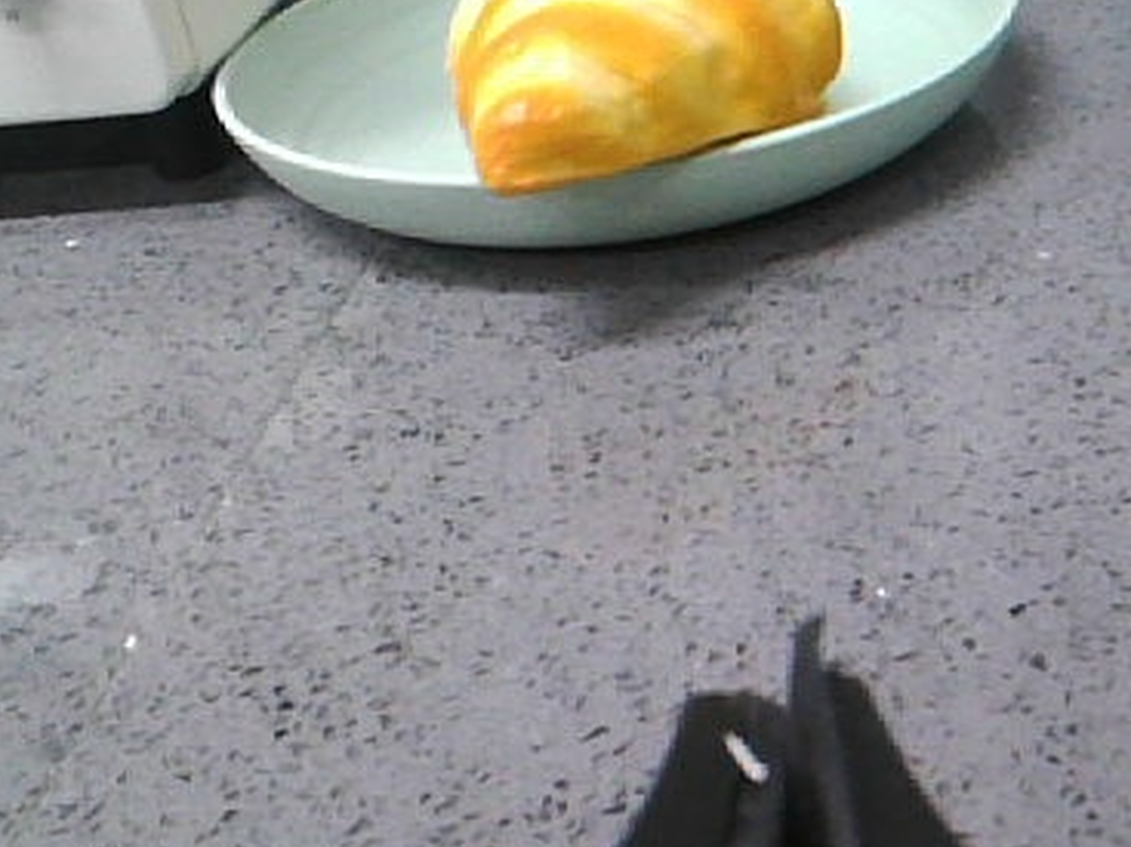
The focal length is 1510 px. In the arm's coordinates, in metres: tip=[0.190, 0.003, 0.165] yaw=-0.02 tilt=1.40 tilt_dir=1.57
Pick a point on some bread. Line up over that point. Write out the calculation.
Bread: pixel (642, 26)
Where the gripper would land: below the image
Error right in the image: about -0.024 m
Error up in the image: about 0.193 m
Image right, in the arm's axes = (cos(yaw), sin(yaw)) = (cos(-0.02), sin(-0.02)) = (1.000, -0.020)
Image up, in the arm's axes = (-sin(yaw), cos(yaw)) = (0.020, 1.000)
Move = error right * image right + error up * image up = -0.024 * (1.000, -0.020) + 0.193 * (0.020, 1.000) = (-0.020, 0.193) m
Target = tip + move = (0.190, 0.003) + (-0.020, 0.193) = (0.170, 0.196) m
Length of the move = sqrt((-0.020)^2 + 0.193^2) = 0.194 m
Lined up before the move (within 0.02 m)? 0.194 >= 0.02, so no
